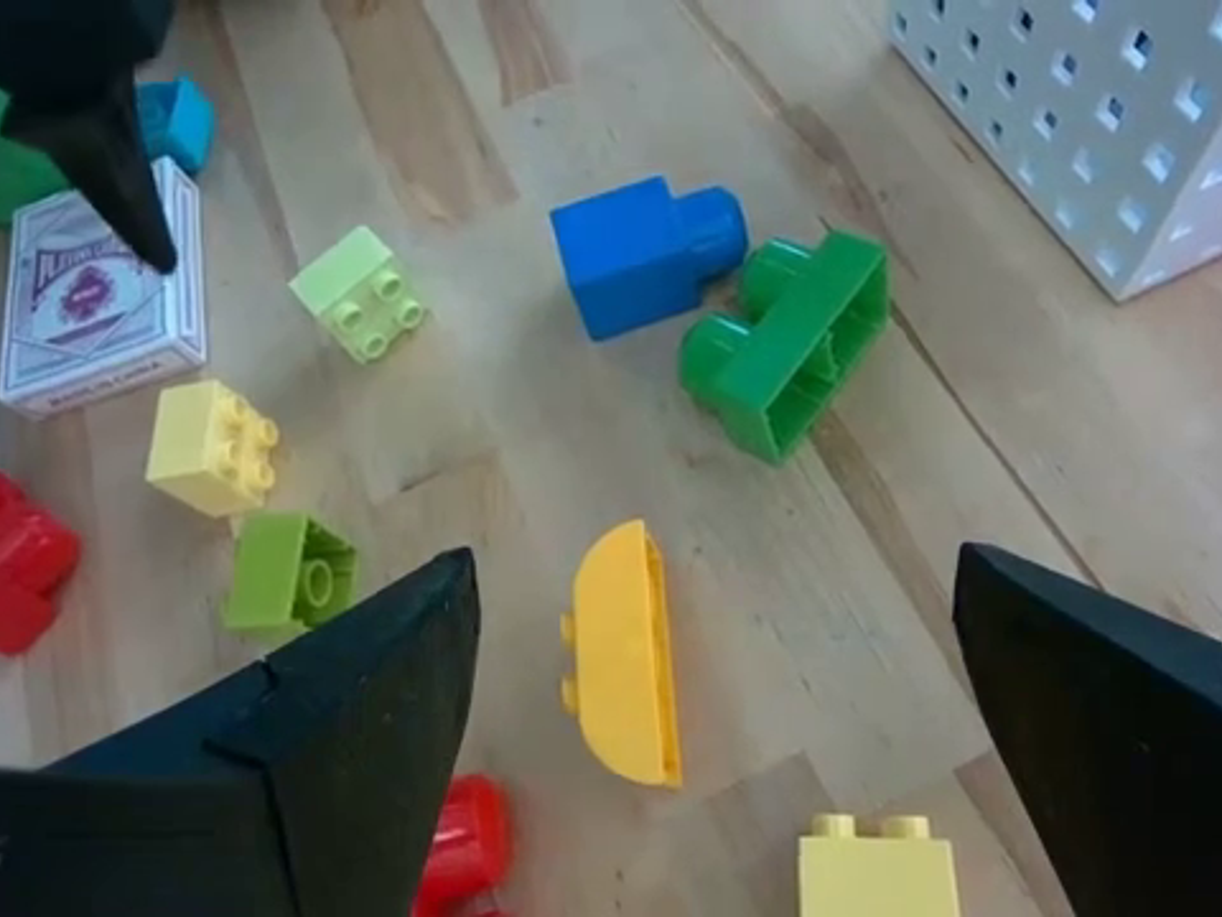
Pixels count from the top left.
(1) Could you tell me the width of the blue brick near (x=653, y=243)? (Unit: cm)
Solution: Approximately 5.8 cm
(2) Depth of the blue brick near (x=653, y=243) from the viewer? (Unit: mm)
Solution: Approximately 251 mm
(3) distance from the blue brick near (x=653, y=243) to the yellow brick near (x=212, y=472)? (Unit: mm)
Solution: Approximately 148 mm
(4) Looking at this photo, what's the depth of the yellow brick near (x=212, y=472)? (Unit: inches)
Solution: Approximately 9.7 in
